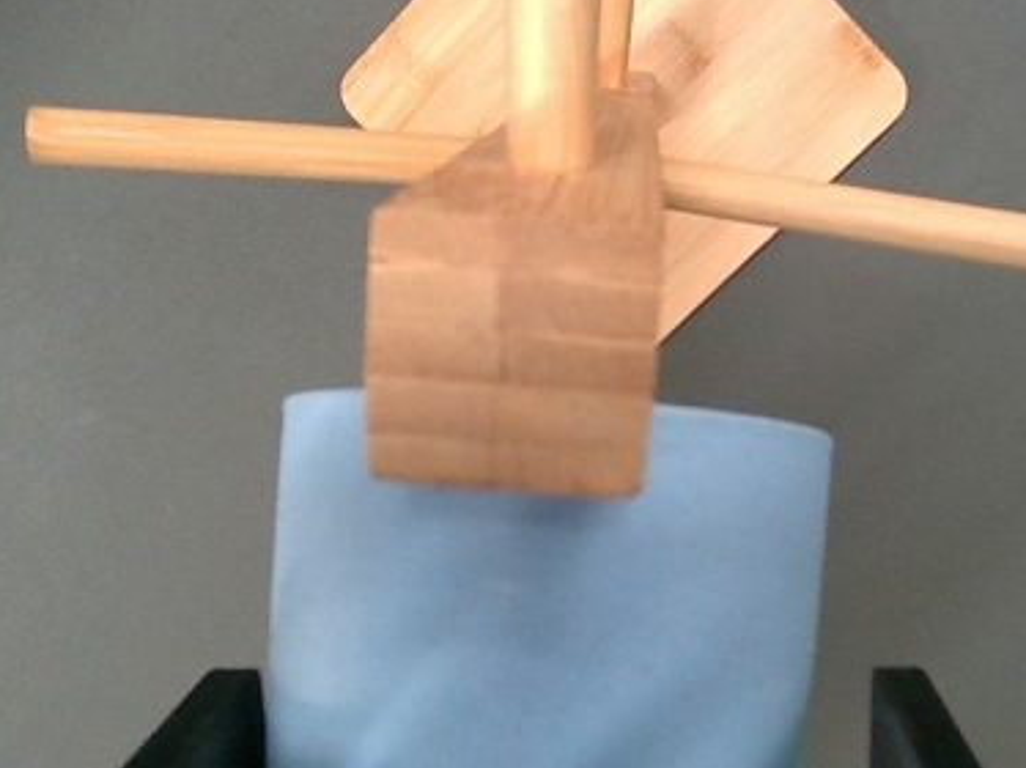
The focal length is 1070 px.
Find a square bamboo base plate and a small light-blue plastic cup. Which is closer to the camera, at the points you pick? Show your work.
Square bamboo base plate: pixel (777, 83), depth ≈ 40.8 cm
Small light-blue plastic cup: pixel (539, 698), depth ≈ 12.4 cm
Comparison: 12.4 < 40.8
Closer to the camera: small light-blue plastic cup
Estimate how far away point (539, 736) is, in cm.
12.4
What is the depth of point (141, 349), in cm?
45.4
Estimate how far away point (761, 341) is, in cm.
44.5
